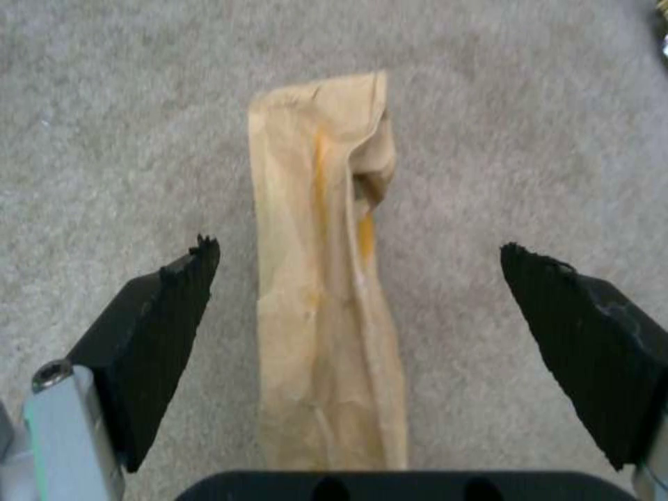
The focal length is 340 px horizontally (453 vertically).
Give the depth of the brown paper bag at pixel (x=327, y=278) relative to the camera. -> 14.6 centimetres
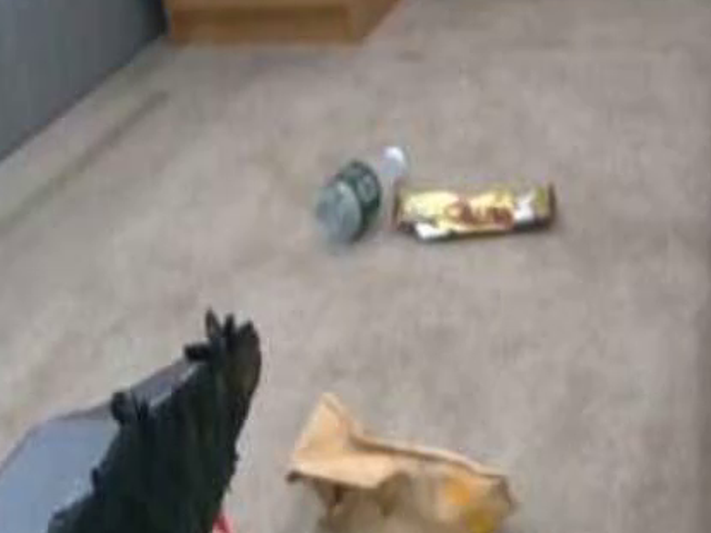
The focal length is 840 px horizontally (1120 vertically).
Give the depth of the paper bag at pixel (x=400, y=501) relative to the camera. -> 66.3 centimetres
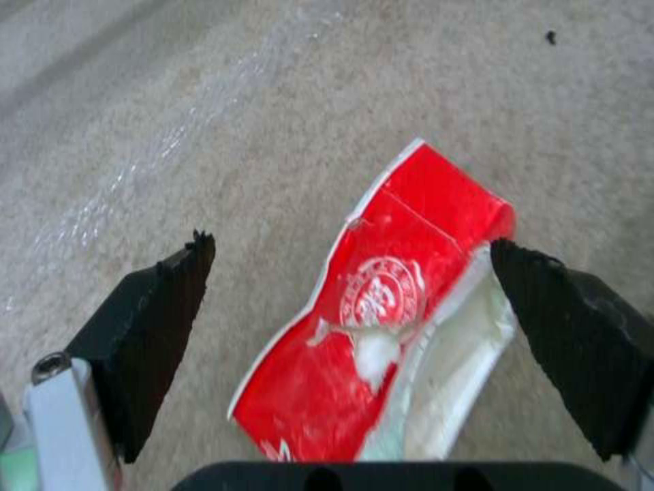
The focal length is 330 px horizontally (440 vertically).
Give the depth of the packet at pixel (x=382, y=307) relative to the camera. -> 16.3 centimetres
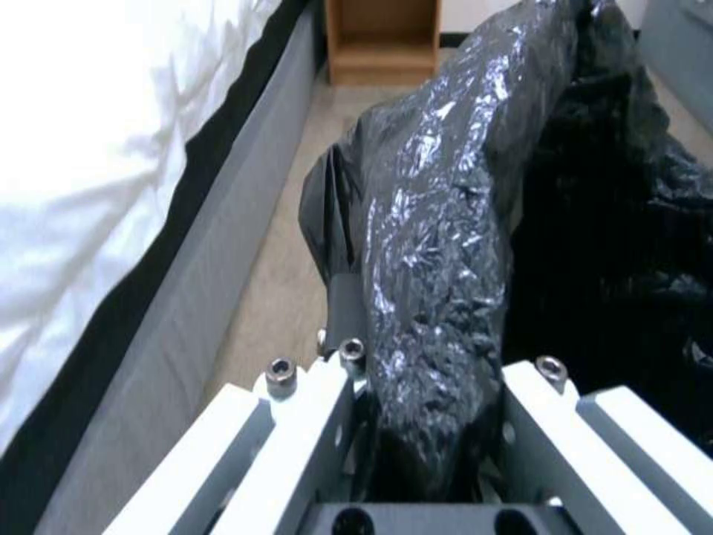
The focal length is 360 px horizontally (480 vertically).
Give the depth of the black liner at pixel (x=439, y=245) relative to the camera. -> 8.8 centimetres
